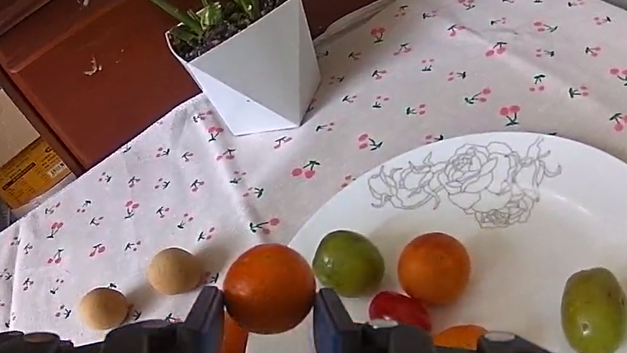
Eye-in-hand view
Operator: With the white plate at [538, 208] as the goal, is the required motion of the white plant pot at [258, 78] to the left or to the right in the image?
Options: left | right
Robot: right
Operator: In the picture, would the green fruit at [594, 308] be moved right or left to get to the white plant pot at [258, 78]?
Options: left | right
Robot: left
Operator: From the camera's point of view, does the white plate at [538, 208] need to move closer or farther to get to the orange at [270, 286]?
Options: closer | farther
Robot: closer
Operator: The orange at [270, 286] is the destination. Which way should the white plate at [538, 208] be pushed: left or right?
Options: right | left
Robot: left
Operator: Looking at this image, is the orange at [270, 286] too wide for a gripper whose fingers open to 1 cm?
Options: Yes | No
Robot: Yes
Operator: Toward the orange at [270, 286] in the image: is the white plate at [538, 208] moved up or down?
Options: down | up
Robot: down
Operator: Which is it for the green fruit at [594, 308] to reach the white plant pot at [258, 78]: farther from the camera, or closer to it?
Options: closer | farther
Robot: farther
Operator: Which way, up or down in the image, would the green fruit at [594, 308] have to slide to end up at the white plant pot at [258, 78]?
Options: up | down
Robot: up
